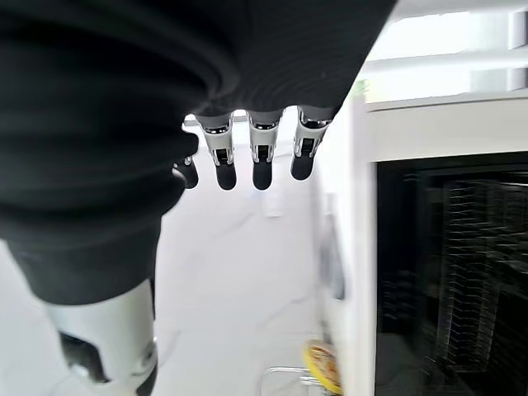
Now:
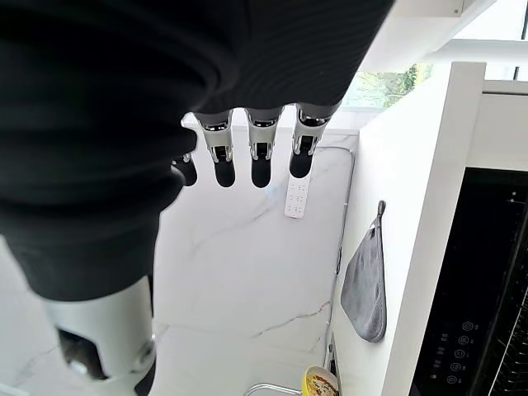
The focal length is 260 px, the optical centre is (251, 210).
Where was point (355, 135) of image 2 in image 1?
hidden
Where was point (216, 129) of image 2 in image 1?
on the gripper
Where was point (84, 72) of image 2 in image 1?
on the gripper
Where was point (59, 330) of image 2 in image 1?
on the gripper
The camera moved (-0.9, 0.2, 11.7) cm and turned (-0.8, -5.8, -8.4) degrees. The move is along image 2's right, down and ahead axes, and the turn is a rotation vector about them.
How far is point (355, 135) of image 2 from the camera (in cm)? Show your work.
Match in image 1: hidden, so can't triangulate
Estimated depth: about 79.3 cm
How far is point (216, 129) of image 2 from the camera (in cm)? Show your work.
Match in image 1: it moves with the camera, so can't triangulate
Estimated depth: about 14.3 cm
